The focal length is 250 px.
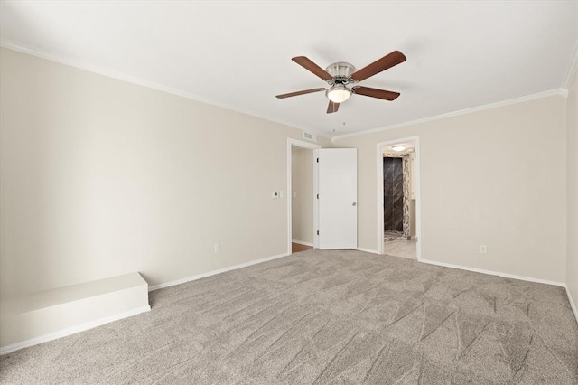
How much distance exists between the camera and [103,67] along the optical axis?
2.59m

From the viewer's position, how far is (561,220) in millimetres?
3092

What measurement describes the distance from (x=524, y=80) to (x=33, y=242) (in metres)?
5.30

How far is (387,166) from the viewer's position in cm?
720

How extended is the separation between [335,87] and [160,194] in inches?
92.7

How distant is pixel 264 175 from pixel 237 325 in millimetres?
2475

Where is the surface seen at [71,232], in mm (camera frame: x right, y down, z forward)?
(-2112, 391, 2428)

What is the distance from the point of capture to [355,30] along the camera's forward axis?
6.47ft

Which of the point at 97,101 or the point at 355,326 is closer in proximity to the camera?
the point at 355,326

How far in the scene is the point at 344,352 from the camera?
181cm

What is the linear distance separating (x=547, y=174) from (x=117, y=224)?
5198mm

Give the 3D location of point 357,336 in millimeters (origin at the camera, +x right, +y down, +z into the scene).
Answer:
(549, 1161, 2012)

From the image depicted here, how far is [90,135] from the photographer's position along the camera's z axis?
256cm

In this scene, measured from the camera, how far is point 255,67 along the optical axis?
2.55 metres

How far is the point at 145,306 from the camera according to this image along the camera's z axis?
2.45m

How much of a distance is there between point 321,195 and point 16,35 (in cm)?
448

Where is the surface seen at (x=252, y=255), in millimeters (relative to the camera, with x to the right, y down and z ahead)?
(-586, 1006, 4000)

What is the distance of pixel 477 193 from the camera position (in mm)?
3699

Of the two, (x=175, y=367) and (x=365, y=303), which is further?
(x=365, y=303)

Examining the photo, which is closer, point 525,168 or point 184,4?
point 184,4

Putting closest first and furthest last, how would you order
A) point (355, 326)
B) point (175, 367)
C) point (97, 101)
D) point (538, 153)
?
point (175, 367), point (355, 326), point (97, 101), point (538, 153)

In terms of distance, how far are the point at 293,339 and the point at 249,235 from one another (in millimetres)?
2152

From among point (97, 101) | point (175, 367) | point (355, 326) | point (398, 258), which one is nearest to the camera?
point (175, 367)
